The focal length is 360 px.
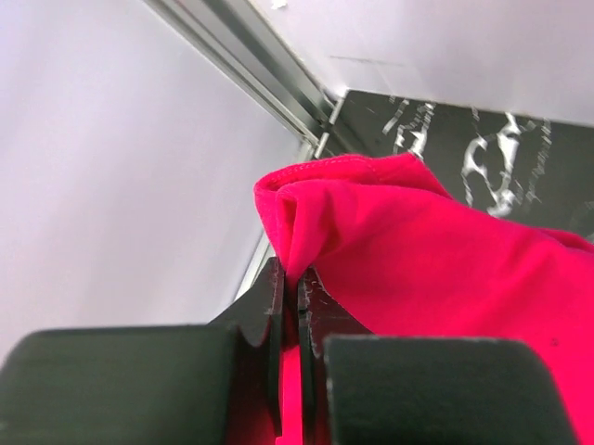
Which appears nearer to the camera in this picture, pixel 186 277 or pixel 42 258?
pixel 42 258

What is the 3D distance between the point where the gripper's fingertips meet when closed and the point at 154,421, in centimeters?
11.6

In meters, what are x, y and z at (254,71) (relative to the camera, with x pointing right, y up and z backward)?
(-0.029, 0.101, -0.236)

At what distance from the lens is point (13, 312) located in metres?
0.179

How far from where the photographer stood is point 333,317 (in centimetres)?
8.9

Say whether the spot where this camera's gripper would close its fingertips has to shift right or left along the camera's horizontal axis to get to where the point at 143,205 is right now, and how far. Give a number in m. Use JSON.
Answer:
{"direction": "left", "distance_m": 0.090}

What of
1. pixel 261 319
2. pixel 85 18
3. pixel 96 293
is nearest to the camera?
pixel 261 319

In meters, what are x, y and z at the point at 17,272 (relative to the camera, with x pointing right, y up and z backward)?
(-0.137, -0.023, -0.174)

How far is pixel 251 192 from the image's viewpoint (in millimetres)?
278

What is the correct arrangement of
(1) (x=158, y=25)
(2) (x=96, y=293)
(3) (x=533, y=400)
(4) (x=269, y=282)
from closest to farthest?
(3) (x=533, y=400)
(4) (x=269, y=282)
(1) (x=158, y=25)
(2) (x=96, y=293)

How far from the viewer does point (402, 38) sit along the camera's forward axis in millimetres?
190

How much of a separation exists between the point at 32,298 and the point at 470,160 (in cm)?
24.9

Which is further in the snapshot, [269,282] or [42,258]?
[42,258]

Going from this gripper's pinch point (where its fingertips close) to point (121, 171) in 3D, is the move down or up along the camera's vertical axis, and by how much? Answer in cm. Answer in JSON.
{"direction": "up", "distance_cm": 5.0}

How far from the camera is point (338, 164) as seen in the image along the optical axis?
162 millimetres

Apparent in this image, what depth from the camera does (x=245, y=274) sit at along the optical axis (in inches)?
11.74

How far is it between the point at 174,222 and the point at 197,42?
0.359 feet

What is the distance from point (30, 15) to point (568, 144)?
25.8 centimetres

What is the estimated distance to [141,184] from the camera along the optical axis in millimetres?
209

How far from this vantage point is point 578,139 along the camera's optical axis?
18.5cm

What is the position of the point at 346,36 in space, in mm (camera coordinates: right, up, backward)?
(28, 110, -209)

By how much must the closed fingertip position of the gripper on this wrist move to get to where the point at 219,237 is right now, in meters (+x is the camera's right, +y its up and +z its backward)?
(-0.056, 0.010, -0.118)

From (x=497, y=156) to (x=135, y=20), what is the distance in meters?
0.205

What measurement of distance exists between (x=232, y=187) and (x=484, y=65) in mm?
173

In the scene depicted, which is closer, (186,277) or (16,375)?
(16,375)

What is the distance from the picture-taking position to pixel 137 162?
0.204 meters

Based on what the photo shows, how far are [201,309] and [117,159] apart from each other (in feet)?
0.430
